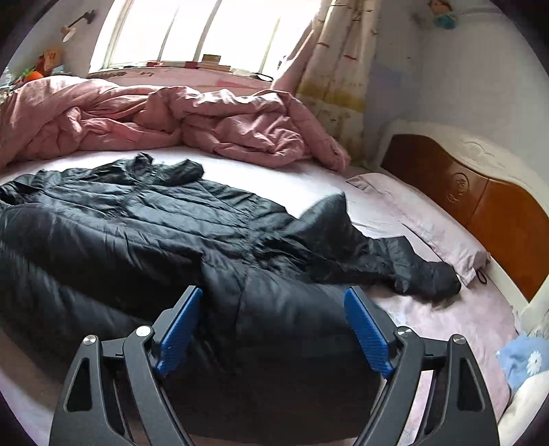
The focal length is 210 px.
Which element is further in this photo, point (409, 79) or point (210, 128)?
point (409, 79)

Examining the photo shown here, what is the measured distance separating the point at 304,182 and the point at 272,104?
0.390 metres

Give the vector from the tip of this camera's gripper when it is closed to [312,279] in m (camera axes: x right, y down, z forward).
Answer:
(0.046, 0.021, 0.114)

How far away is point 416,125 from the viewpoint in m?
0.988

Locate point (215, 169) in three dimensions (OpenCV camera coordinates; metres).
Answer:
(-0.153, -0.164, 0.528)

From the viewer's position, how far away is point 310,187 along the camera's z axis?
60.8 centimetres

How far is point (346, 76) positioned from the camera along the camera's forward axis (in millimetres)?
912

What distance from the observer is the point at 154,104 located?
0.516 meters

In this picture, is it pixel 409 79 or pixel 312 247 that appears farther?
pixel 409 79

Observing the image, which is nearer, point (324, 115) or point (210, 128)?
point (210, 128)

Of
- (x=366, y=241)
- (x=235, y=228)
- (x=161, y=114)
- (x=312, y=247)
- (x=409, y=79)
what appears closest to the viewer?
(x=312, y=247)

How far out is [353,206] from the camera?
0.594m

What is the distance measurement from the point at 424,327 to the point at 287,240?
25.6 centimetres

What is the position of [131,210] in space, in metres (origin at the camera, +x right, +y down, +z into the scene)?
(-0.211, -0.031, 0.262)

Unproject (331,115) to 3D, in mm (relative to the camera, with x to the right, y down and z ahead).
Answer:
(351, -688, 1079)

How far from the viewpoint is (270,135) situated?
68.5 centimetres

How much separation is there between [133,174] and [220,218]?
0.671ft

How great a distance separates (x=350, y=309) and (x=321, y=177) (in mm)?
695

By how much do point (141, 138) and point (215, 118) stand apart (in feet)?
0.874

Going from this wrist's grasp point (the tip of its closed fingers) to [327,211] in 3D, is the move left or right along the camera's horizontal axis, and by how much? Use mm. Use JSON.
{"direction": "right", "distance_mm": 82}

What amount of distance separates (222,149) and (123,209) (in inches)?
17.06

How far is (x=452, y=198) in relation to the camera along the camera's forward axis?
0.740m

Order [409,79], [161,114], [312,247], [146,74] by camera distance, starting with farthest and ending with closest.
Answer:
[409,79]
[146,74]
[161,114]
[312,247]

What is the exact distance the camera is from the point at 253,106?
687mm

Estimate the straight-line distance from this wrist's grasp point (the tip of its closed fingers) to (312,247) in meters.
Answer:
0.142

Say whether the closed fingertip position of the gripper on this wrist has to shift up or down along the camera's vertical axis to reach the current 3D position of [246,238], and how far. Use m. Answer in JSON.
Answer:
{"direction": "up", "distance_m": 0.026}

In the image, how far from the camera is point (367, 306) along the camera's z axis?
8.7 centimetres
